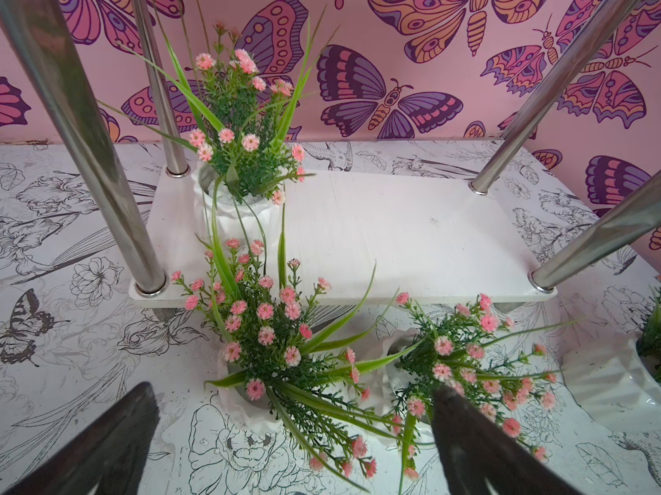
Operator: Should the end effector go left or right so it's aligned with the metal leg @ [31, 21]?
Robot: Left, as far as I can tell.
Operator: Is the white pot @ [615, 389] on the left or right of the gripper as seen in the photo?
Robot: The white pot @ [615, 389]? right.
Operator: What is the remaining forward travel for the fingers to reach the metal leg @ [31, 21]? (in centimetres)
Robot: 7.6 centimetres forward.
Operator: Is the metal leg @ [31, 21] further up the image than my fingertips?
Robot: Yes.
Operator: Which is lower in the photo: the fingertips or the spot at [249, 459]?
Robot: In the photo, the spot at [249, 459] appears lower than the fingertips.
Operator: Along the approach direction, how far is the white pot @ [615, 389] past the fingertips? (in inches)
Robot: Approx. 5.4 inches.
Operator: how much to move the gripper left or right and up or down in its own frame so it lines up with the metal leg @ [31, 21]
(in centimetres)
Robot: The gripper should go 10.7 centimetres left and 11.2 centimetres up.
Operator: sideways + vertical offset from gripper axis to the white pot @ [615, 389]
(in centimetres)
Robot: Move 34.4 centimetres right and 17.9 centimetres down.
